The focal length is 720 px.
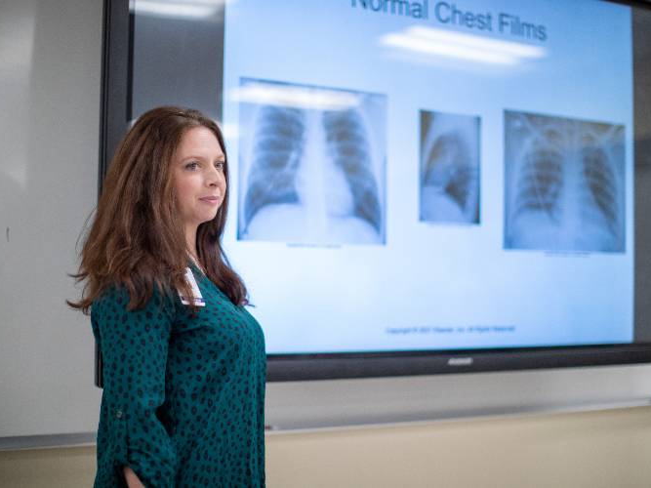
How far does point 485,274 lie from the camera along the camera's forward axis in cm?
229

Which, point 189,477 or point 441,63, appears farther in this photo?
point 441,63

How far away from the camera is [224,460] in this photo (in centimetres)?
129

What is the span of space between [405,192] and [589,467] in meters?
1.25

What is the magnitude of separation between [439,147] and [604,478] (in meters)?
1.37

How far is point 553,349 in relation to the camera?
2.34 m

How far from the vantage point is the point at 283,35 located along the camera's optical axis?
2005 mm

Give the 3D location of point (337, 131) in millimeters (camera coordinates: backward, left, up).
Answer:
(-2060, -34, 323)

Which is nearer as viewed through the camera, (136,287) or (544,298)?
(136,287)

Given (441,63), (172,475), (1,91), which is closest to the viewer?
(172,475)

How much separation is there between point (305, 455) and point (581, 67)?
5.21 feet

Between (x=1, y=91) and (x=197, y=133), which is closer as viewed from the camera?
(x=197, y=133)

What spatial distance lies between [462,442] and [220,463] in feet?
4.18

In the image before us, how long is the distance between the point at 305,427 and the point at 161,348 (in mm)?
1027

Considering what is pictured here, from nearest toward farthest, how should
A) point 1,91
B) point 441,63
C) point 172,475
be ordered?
point 172,475 < point 1,91 < point 441,63

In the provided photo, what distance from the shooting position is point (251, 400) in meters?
1.34

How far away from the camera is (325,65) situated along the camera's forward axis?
2059mm

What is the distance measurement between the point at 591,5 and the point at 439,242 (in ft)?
3.36

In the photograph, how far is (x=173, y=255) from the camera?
1.24 meters

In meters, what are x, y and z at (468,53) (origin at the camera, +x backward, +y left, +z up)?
(-2.30, -0.46, 0.61)

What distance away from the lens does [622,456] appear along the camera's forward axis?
2625mm

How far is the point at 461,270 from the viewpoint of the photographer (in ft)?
7.40

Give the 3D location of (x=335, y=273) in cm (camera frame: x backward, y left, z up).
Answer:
(-206, -3, -9)
